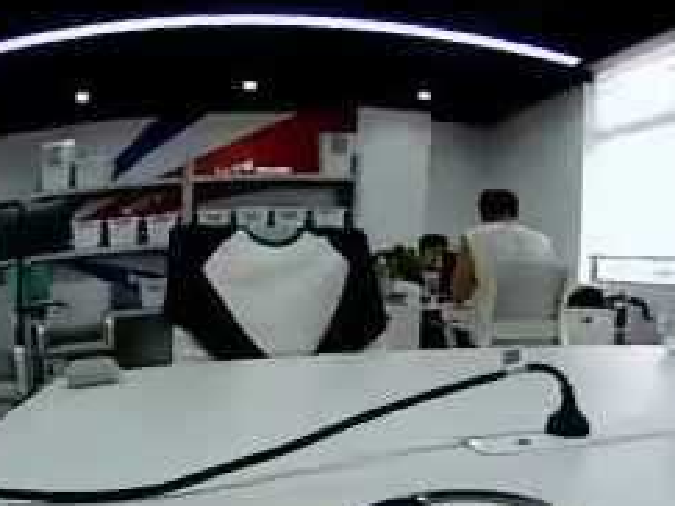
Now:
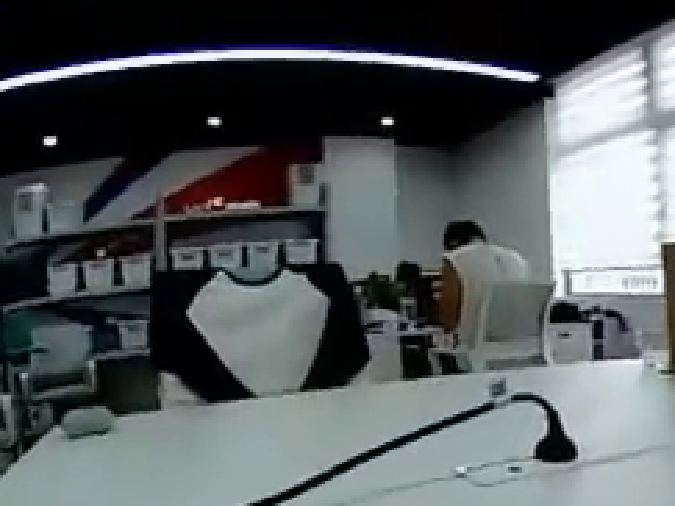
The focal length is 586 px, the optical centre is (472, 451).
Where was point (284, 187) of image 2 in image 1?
[316, 155]
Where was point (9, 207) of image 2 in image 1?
[38, 161]
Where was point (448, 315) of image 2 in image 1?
[461, 291]
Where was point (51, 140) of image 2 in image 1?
[83, 96]
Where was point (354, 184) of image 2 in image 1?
[385, 156]
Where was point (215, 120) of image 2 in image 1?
[250, 85]
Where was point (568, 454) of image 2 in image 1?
[580, 431]
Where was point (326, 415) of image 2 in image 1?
[331, 376]
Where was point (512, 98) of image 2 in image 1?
[551, 80]
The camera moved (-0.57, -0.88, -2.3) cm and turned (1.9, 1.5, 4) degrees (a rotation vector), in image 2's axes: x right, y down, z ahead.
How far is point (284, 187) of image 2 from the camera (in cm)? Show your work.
Match in image 1: (316, 155)
Lens distortion: too large to triangulate
Estimated depth ~ 457.9 cm
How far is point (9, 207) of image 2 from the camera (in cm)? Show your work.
Match in image 1: (38, 161)
Lens distortion: too large to triangulate
Estimated depth ~ 350.0 cm
